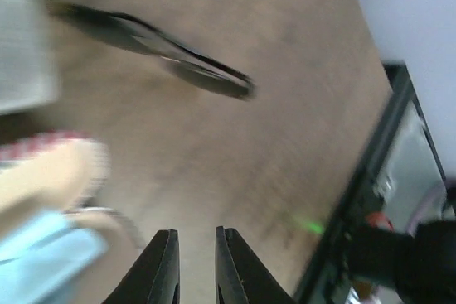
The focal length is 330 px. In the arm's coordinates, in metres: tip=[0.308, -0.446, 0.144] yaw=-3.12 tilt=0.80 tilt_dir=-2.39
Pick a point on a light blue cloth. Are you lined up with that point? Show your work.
Light blue cloth: at (16, 282)
Where the gripper would land if lowered vertically: (74, 200)
Error right in the image ≈ -0.031 m
Error up in the image ≈ -0.036 m
Image right, in the arm's axes = (cos(yaw), sin(yaw)) = (cos(-3.12), sin(-3.12)) = (-1.000, -0.022)
Image up, in the arm's axes = (-sin(yaw), cos(yaw)) = (0.022, -1.000)
Move = error right * image right + error up * image up = -0.031 * (-1.000, -0.022) + (-0.036) * (0.022, -1.000) = (0.030, 0.037) m
New position = tip + move = (0.308, -0.446) + (0.030, 0.037) = (0.338, -0.409) m
Length of the move = sqrt(0.030^2 + 0.037^2) = 0.048 m
Lined up (within 0.02 m)? 0.048 >= 0.02, so no
